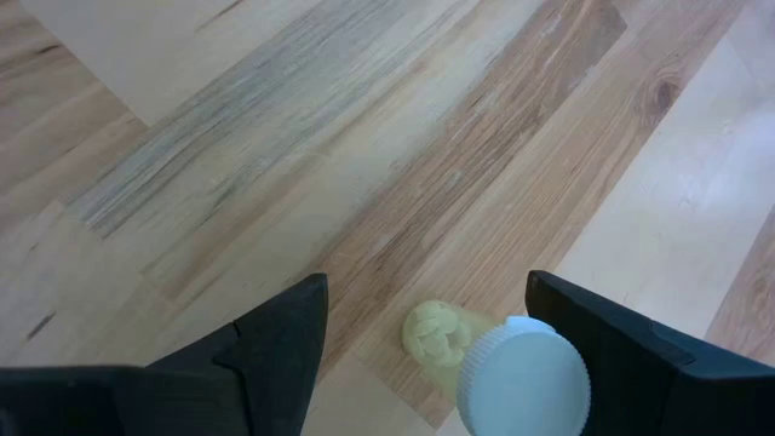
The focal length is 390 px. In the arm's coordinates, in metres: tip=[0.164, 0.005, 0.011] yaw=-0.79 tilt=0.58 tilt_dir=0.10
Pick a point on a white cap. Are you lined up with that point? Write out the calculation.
White cap: pixel (523, 382)
Where the gripper would land: (395, 284)
Offset right in the picture ≈ -0.002 m
Offset up in the picture ≈ -0.013 m
Picture right, in the arm's axes = (cos(yaw), sin(yaw)) = (cos(-0.79), sin(-0.79)) = (0.704, -0.710)
Picture up, in the arm's axes = (-sin(yaw), cos(yaw)) = (0.710, 0.704)
Move = offset right * picture right + offset up * picture up = -0.002 * (0.704, -0.710) + (-0.013) * (0.710, 0.704) = (-0.011, -0.008) m
Target = tip + move = (0.164, 0.005) + (-0.011, -0.008) = (0.153, -0.003) m
Distance to move = sqrt((-0.011)^2 + (-0.008)^2) = 0.014 m
Lined up (within 0.02 m)? 0.014 < 0.02, so yes
